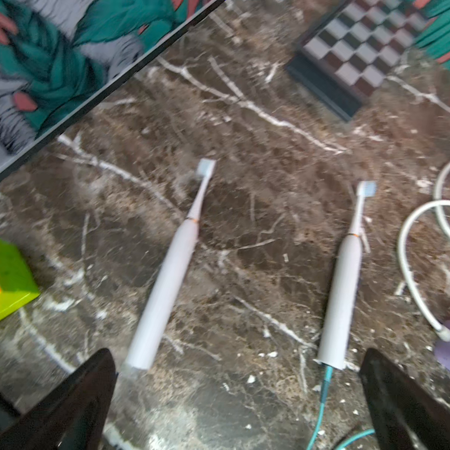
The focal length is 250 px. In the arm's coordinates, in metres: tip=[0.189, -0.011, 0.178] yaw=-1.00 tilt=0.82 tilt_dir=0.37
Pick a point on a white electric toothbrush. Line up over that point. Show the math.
White electric toothbrush: at (341, 296)
Going straight down, the gripper lands at: (202, 330)
Offset right in the picture: about 0.143 m
Offset up in the picture: about 0.029 m
Picture right, in the arm's axes = (cos(yaw), sin(yaw)) = (cos(-1.00), sin(-1.00)) = (0.540, -0.841)
Picture up, in the arm's axes = (-sin(yaw), cos(yaw)) = (0.841, 0.540)
Move = offset right * picture right + offset up * picture up = 0.143 * (0.540, -0.841) + 0.029 * (0.841, 0.540) = (0.102, -0.105) m
Goal = tip + move = (0.189, -0.011) + (0.102, -0.105) = (0.291, -0.116) m
Length of the move = sqrt(0.102^2 + (-0.105)^2) = 0.146 m
Lined up to begin with (within 0.02 m)? 0.146 >= 0.02, so no
